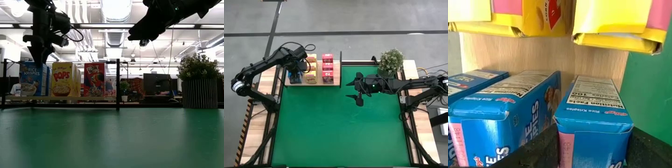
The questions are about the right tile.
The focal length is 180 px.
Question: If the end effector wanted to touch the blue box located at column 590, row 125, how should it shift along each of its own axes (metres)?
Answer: 0.002 metres left, 0.013 metres up, 0.018 metres back.

